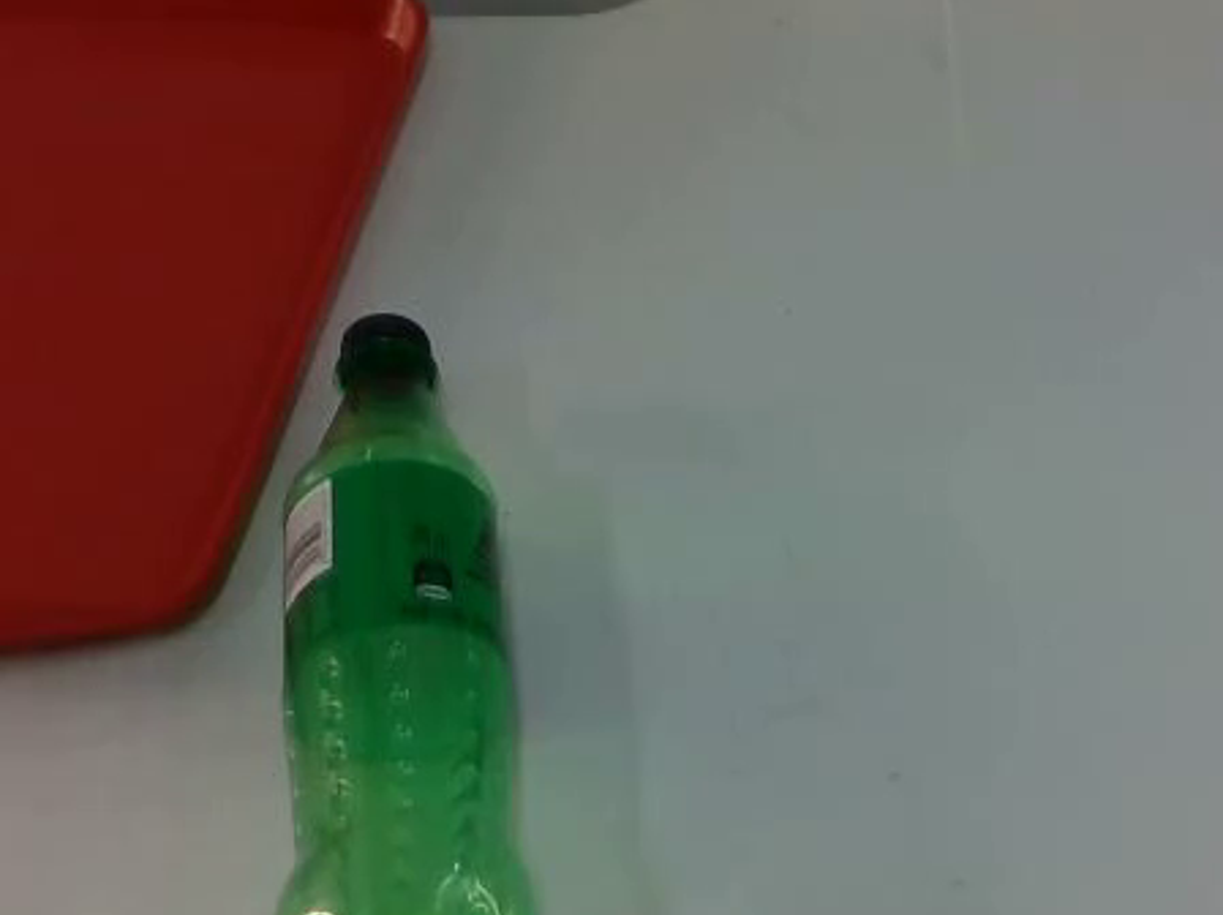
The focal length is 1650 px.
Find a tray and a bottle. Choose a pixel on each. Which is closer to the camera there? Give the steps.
Tray: pixel (80, 262), depth ~ 60.1 cm
Bottle: pixel (396, 725), depth ~ 40.5 cm
Comparison: 40.5 < 60.1
Closer: bottle
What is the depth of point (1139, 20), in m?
0.693
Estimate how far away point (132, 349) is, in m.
0.570
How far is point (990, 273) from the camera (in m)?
0.591
